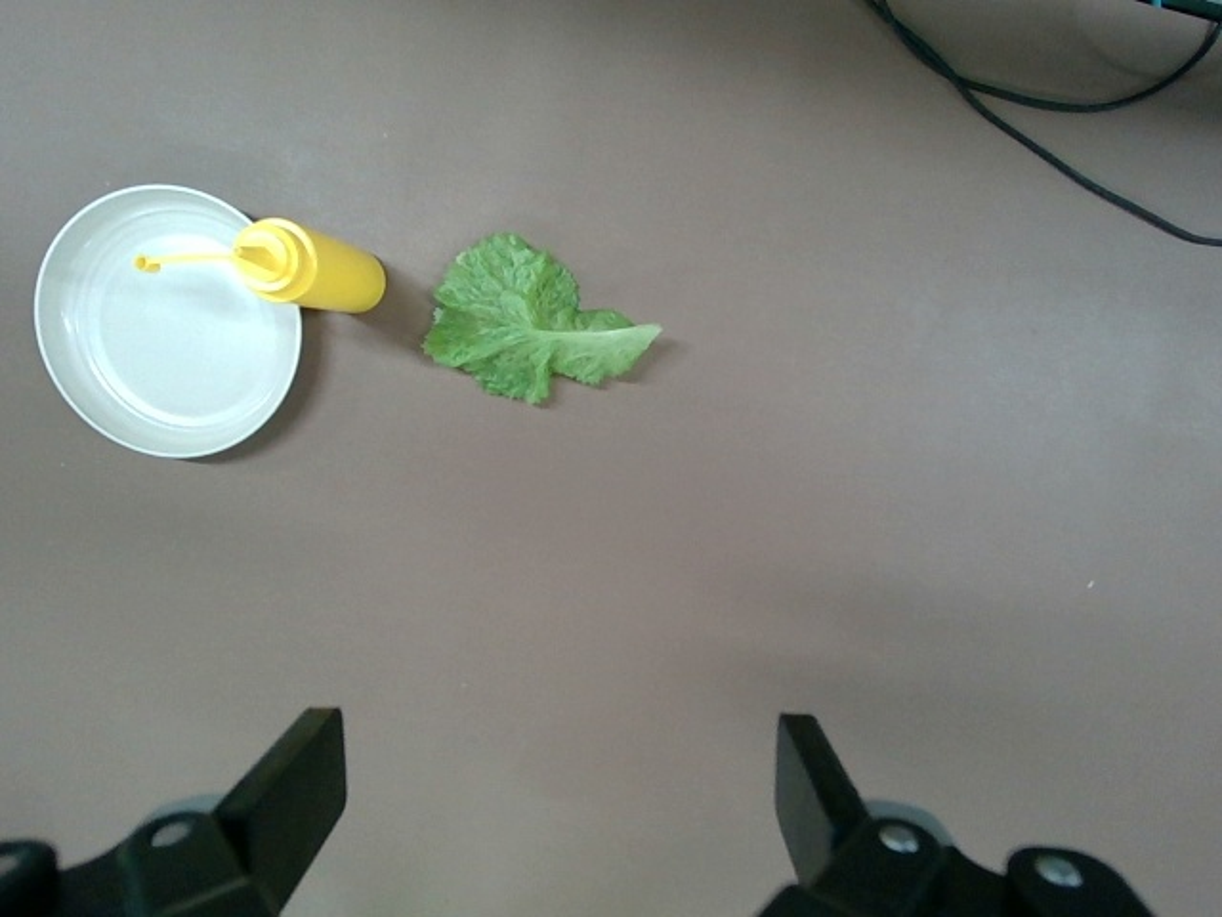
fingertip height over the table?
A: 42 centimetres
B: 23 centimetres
A: 42 centimetres
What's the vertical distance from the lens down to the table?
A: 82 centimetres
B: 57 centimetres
B: 57 centimetres
